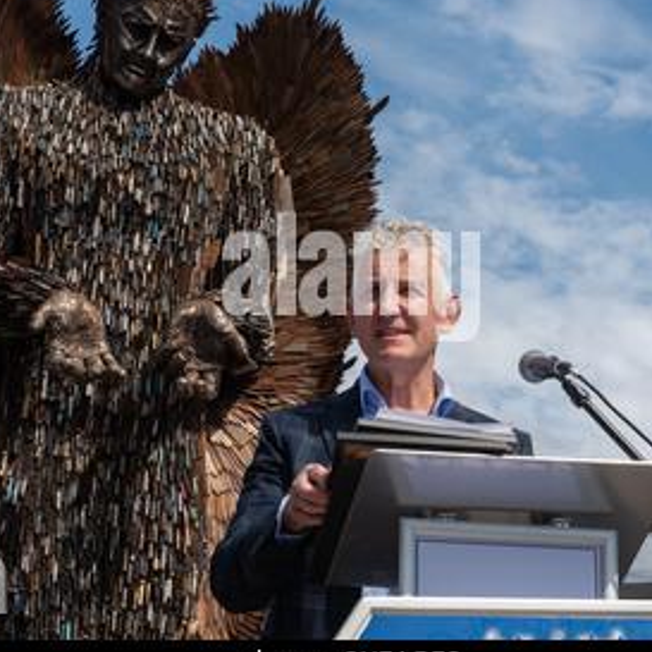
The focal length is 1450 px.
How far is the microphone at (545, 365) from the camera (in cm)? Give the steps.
Edge pixels: (519, 373), (570, 363)
Actual size across the line of sight ≈ 11.1 cm
Size in pixels = √((570 - 519)² + (373 - 363)²) = 52 px
Distance = focal length × actual size / size in pixels = 1450 × 11.1 / 52 = 309.5 cm
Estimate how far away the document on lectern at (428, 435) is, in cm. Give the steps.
Edge pixels: (337, 435), (518, 434)
Actual size across the line of sight ≈ 28.2 cm
Size in pixels = √((518 - 337)² + (435 - 434)²) = 181 px
Distance = focal length × actual size / size in pixels = 1450 × 28.2 / 181 = 225.9 cm
